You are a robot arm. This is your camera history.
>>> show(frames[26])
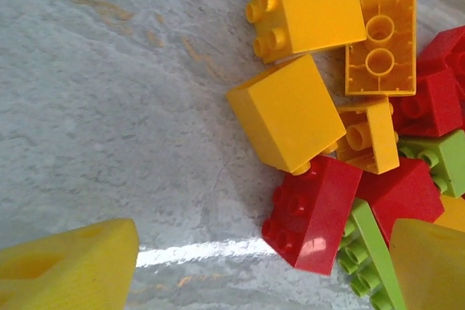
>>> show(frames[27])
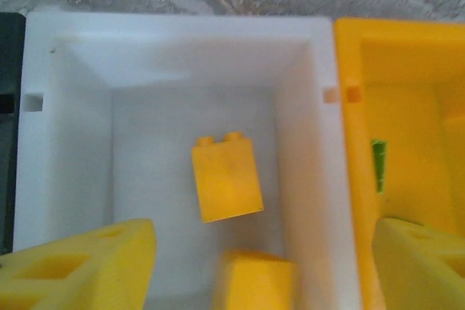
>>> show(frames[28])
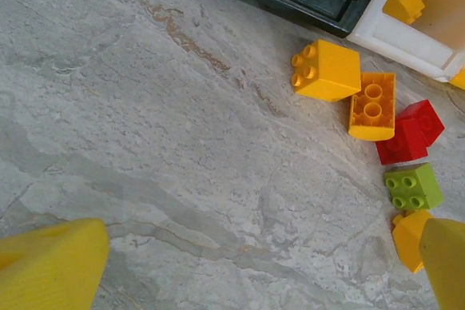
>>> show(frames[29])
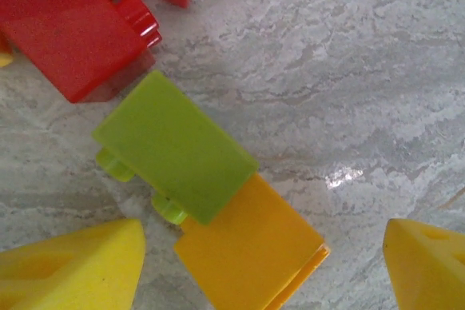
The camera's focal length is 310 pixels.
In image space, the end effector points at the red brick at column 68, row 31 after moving up.
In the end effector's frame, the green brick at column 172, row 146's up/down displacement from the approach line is 3.8 cm up.
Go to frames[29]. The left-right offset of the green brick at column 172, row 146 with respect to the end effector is 2.0 cm left.
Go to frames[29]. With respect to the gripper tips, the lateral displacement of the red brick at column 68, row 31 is 3.9 cm left.
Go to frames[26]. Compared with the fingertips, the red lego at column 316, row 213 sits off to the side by 2.2 cm right.
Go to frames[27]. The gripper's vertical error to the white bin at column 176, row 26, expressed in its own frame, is 5.1 cm up.
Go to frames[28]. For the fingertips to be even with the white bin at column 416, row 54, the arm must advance 19.5 cm.
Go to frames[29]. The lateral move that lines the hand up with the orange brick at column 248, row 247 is 0.4 cm left.
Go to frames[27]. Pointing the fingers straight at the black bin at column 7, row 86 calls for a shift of 9.1 cm left and 3.5 cm up.
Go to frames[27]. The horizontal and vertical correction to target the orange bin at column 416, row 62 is 8.3 cm right and 2.6 cm up.
